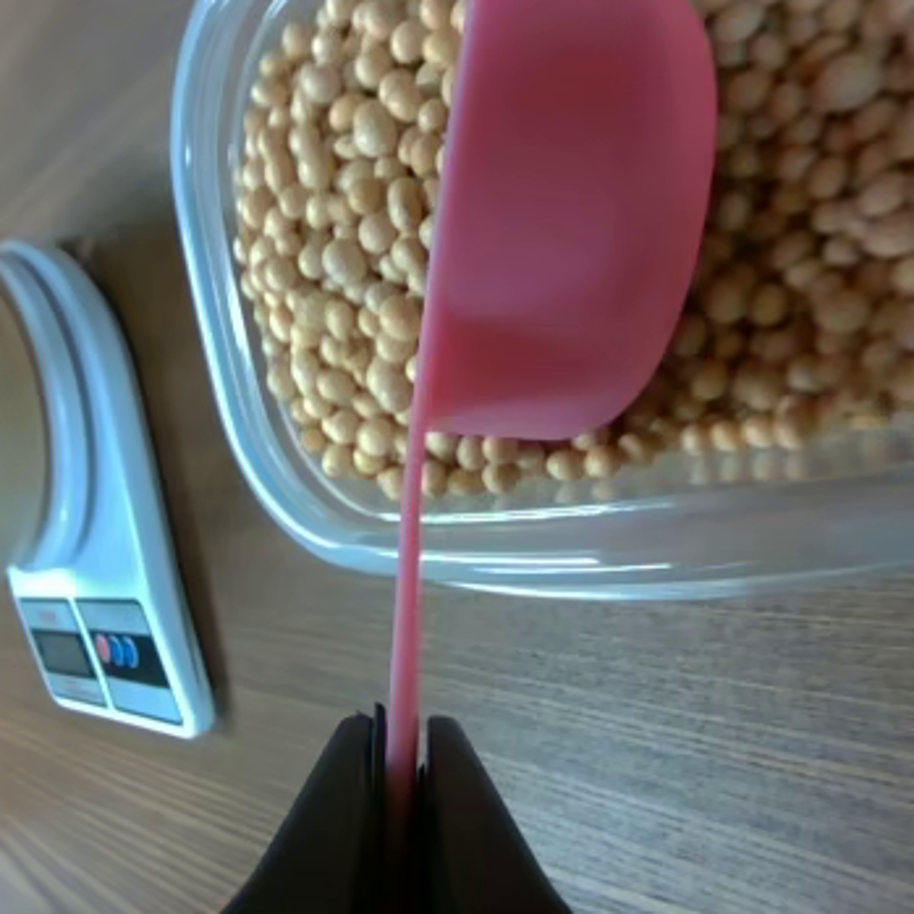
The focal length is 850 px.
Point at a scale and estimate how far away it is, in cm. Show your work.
Position in the image: (92, 582)
Endpoints: (15, 241), (130, 722)
Span in the image = sqrt((130 - 15)^2 + (722 - 241)^2) = 495 px
Real span: about 21.3 cm
Distance = focal length * real span / span in the image = 850 * 21.3 / 495 = 36.6 cm
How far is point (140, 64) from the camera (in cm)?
31.0
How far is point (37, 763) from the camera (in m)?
0.522
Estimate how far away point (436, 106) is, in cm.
14.1
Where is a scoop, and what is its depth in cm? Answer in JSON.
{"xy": [577, 182], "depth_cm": 10.2}
